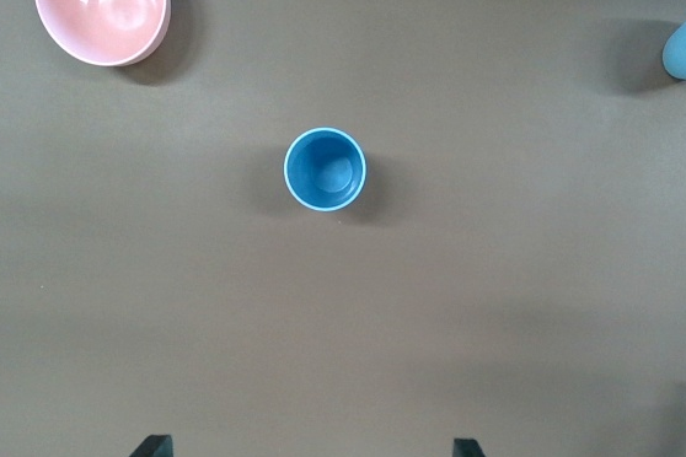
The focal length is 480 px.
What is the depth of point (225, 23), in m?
0.53
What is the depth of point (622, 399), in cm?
60.3
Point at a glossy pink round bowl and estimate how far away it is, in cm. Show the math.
Position in the image: (106, 22)
Edge pixels: (43, 23), (169, 23)
Apparent size = 169 - 43 = 126 px
Actual size ≈ 12.8 cm
Depth = focal length × actual size / apparent size = 480 × 12.8 / 126 = 48.8 cm
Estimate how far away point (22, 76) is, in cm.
54.7
